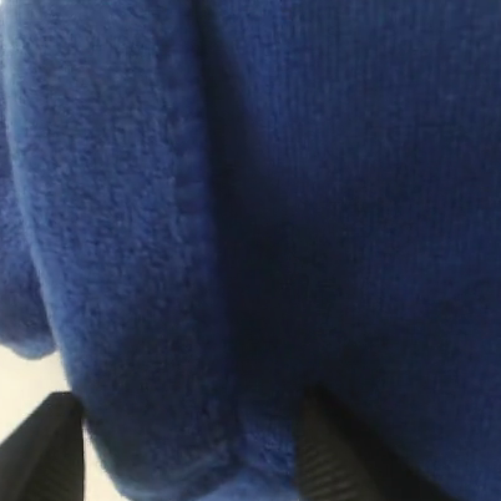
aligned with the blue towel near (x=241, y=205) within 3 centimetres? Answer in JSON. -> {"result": false}
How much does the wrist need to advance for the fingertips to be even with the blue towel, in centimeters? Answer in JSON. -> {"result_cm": 0.6}
